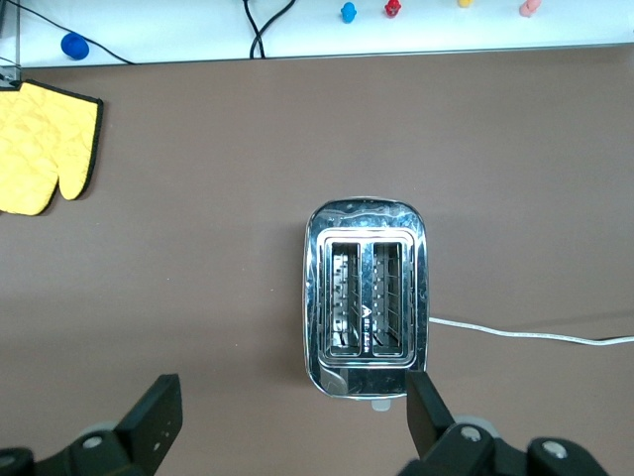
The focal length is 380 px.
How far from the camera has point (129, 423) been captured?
0.11m

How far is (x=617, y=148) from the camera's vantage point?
2.195 ft

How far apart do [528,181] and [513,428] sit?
421 mm

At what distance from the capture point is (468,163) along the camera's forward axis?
67.0 cm

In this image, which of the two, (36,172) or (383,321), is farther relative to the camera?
(36,172)

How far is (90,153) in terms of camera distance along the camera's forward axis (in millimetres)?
670

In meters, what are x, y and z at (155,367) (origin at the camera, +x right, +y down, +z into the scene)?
(-0.279, 0.217, 0.648)

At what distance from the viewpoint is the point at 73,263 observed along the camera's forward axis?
66.2 centimetres

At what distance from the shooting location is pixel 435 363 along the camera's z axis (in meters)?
0.65

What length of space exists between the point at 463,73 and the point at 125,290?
70.6cm

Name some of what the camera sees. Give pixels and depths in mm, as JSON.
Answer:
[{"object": "toaster", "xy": [366, 307], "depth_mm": 471}]

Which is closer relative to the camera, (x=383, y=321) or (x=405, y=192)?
(x=383, y=321)

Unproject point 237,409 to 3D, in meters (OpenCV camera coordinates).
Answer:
(-0.138, 0.285, 0.643)

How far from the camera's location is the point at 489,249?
65.9 cm

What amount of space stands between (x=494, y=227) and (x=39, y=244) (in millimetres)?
795

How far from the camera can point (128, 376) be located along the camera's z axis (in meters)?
0.65

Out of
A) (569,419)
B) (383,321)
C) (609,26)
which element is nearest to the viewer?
(383,321)

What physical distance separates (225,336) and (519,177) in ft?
1.90
